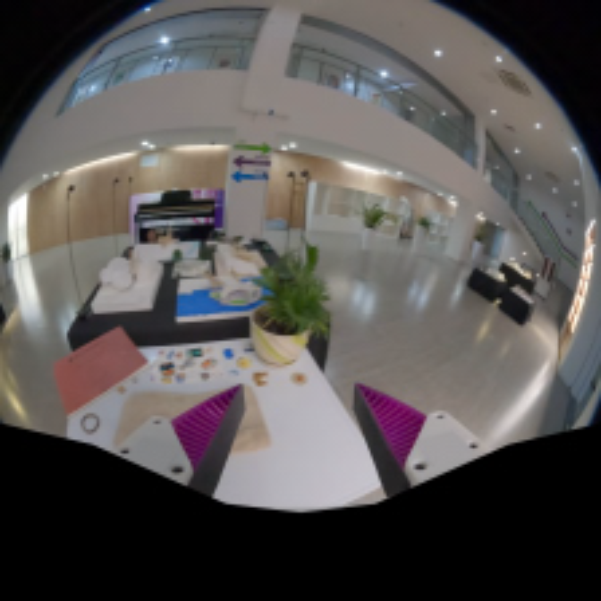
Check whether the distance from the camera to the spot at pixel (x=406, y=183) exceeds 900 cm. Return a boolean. false
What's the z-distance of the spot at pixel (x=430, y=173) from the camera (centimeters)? 450 cm
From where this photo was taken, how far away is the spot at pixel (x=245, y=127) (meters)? 2.68 m
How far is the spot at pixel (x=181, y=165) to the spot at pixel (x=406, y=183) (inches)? 265 in
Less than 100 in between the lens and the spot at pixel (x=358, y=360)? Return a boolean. true
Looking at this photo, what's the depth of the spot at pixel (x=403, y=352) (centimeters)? 219 cm
